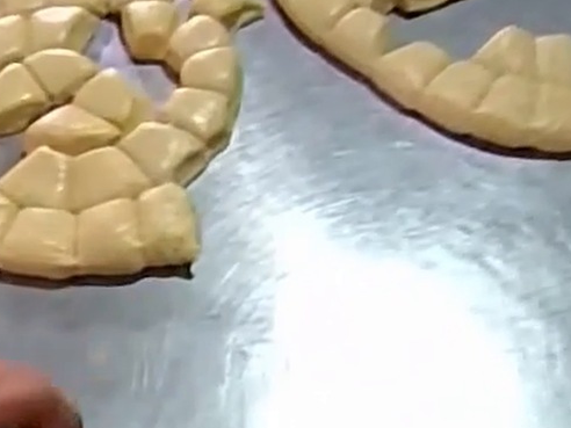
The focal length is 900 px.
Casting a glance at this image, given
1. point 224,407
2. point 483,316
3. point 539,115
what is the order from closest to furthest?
point 224,407, point 483,316, point 539,115

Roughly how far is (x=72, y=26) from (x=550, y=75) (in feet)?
1.226

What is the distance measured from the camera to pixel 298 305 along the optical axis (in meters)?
0.600

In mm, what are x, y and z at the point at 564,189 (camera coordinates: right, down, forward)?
(198, -18, 671)

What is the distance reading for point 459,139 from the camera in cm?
69.6

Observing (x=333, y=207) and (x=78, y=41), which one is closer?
(x=333, y=207)

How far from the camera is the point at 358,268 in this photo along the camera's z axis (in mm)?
625

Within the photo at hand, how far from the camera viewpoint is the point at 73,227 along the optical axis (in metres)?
0.596

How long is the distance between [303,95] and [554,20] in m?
0.221

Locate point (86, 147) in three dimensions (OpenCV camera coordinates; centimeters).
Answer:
(-14.1, -4.7, 63.3)

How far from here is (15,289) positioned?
586 mm

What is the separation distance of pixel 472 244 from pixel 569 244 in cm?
6.5

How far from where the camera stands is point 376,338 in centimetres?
59.2

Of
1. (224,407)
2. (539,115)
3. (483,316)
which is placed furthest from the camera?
(539,115)

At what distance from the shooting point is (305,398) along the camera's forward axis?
1.844ft

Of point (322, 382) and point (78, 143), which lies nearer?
point (322, 382)

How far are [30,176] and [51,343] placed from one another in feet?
0.401

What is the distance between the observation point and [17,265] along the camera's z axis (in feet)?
1.921

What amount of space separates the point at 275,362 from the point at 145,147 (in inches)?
7.06

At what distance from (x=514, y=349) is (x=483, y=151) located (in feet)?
0.531

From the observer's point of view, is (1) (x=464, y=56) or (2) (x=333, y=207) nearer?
(2) (x=333, y=207)

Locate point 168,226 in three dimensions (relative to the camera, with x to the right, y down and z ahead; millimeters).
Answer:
(-77, 9, 596)

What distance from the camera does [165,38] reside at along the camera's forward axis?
693 millimetres
